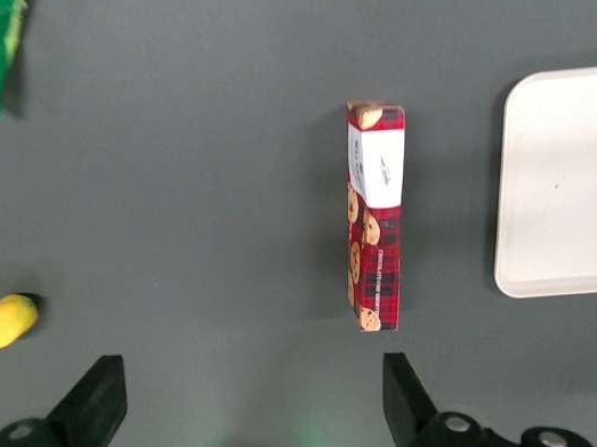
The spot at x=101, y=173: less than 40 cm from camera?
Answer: no
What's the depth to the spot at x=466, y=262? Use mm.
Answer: 552 mm
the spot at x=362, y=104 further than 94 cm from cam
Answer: no
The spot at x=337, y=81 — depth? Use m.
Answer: 0.475 m
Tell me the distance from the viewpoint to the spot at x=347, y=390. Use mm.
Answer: 604 mm
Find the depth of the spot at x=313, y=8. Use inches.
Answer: 17.7 in
